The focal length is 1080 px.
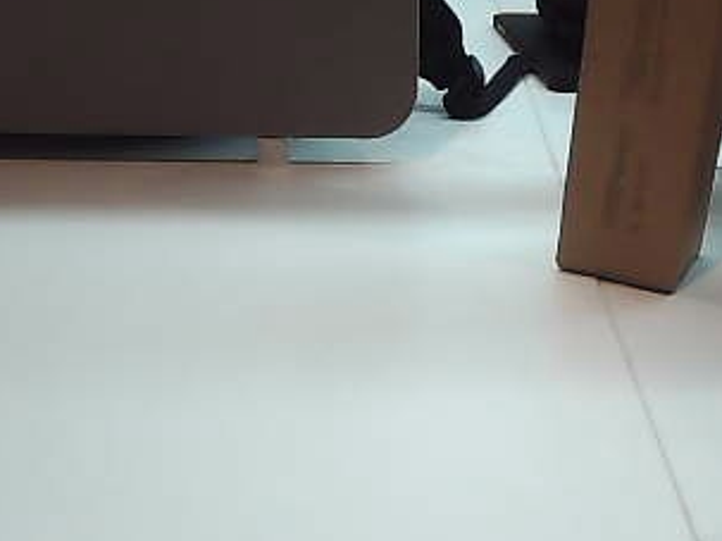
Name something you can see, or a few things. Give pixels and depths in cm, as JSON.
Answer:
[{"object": "carton", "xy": [670, 36], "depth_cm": 52.4}]

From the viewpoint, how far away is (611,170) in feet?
1.837

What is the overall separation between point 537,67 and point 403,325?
527 millimetres

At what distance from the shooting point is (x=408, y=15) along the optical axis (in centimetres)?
71.1

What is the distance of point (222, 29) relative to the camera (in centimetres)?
72.0

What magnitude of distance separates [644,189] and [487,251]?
0.103 metres

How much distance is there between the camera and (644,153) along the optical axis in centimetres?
54.8

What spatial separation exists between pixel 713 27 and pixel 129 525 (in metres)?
0.346

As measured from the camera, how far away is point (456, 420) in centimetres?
44.8

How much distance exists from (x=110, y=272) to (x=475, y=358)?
21.1 centimetres

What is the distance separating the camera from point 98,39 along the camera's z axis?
0.725 meters

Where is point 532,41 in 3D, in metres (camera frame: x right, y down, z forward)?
(0.165, -0.217, 1.055)

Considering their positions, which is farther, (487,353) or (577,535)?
(487,353)

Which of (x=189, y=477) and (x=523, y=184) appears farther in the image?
(x=523, y=184)

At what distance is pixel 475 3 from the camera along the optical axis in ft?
4.287

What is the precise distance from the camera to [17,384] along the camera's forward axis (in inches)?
18.83

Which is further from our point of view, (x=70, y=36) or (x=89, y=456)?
(x=70, y=36)

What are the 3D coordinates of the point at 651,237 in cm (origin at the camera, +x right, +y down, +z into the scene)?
(15.1, -1.7, 56.0)
